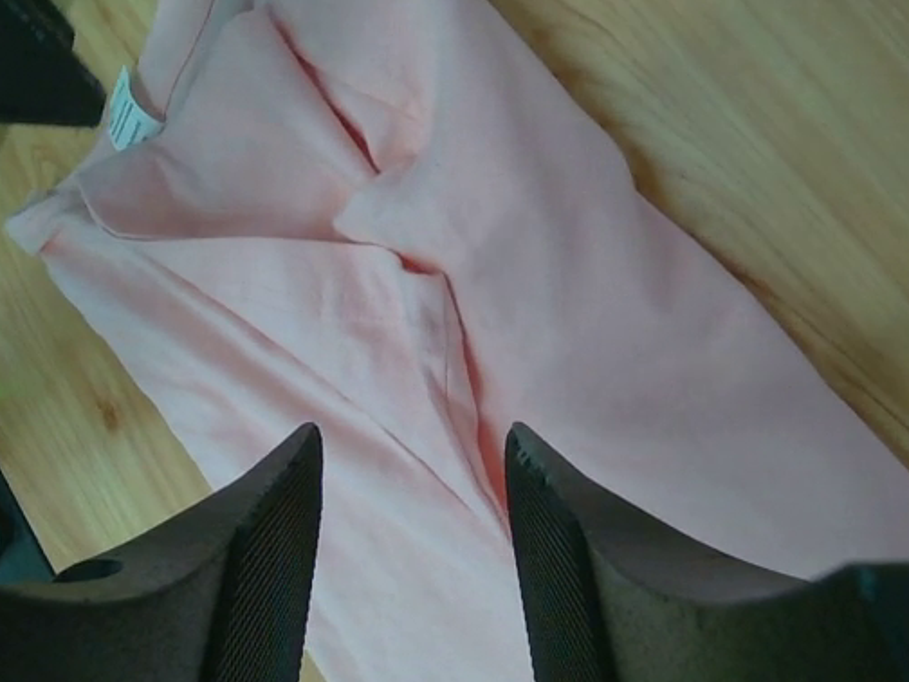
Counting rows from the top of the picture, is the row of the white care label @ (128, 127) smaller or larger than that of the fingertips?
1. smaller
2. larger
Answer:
1. smaller
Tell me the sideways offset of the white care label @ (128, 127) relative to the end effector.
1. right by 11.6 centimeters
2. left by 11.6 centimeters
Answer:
2. left by 11.6 centimeters
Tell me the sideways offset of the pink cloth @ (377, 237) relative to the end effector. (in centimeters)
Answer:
Left by 1.1 centimeters.
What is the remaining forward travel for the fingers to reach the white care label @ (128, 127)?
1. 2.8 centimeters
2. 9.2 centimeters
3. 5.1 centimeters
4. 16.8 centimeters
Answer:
4. 16.8 centimeters
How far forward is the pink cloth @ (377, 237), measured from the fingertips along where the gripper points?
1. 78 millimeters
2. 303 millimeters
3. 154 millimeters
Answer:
1. 78 millimeters
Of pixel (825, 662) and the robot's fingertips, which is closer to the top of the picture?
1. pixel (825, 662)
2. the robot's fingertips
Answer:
2. the robot's fingertips
